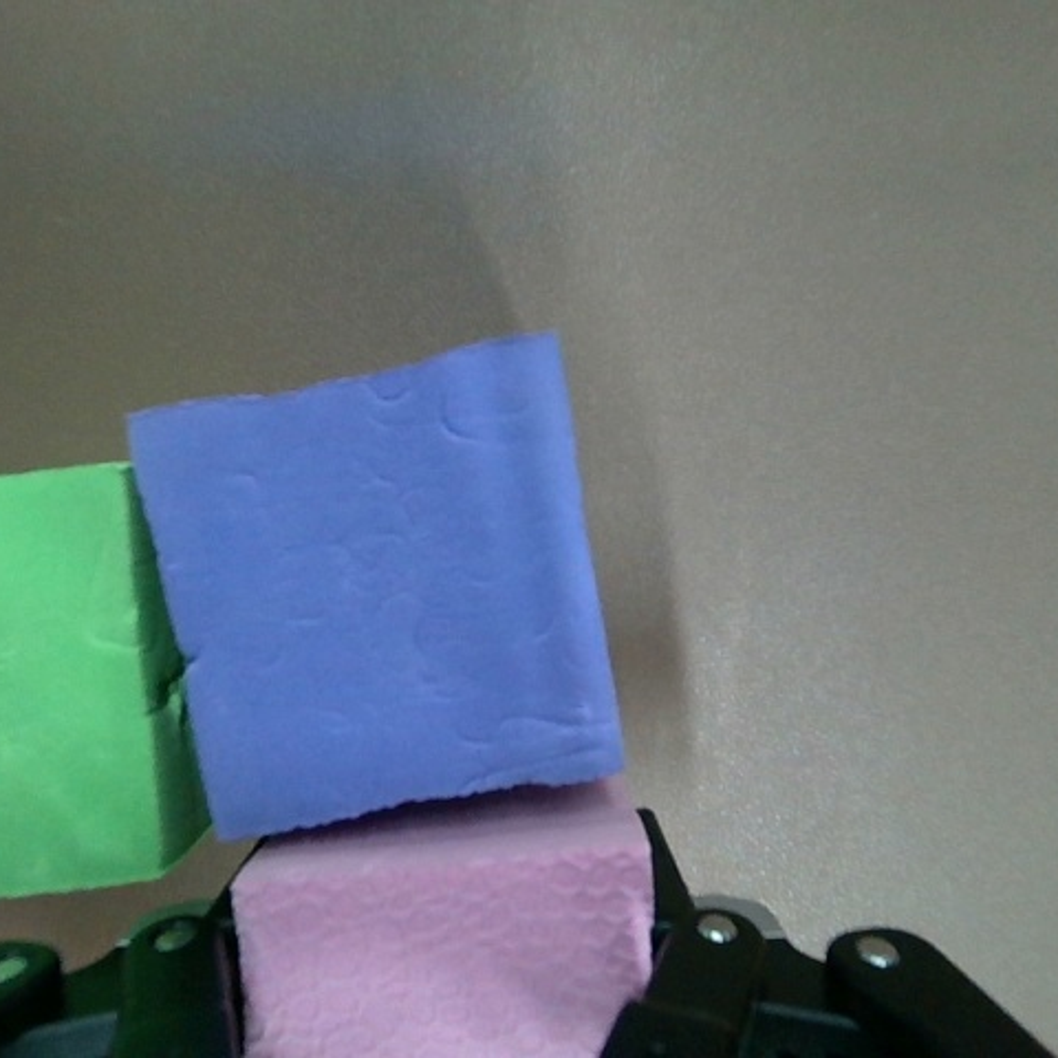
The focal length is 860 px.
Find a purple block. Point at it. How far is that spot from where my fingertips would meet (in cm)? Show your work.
Where the fingertips would meet: pixel (466, 843), depth ≈ 16.4 cm
Purple block: pixel (373, 552), depth ≈ 11.4 cm
Ahead = object depth - fingertip depth = 11.4 - 16.4 = -5.0 cm
Right of the fingertips ≈ -0.9 cm
Down from the fingertips ≈ -5.7 cm
Total distance = √(ahead² + right² + down²) = √((-5.0)² + (-0.9)² + (-5.7)²) = 7.6 cm
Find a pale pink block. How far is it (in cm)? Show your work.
Pixel: (470, 926)
Edge pixels: (242, 948), (650, 914)
Apparent size = √((650 - 242)² + (948 - 914)²) = 409 px
Real size ≈ 5.5 cm
Distance from the camera = focal length × real size / apparent size = 860 × 5.5 / 409 = 11.6 cm
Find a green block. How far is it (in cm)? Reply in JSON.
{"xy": [5, 754], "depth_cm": 11.0}
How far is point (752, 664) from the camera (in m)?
0.177
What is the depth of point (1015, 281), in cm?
17.2
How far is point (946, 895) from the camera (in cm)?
17.9
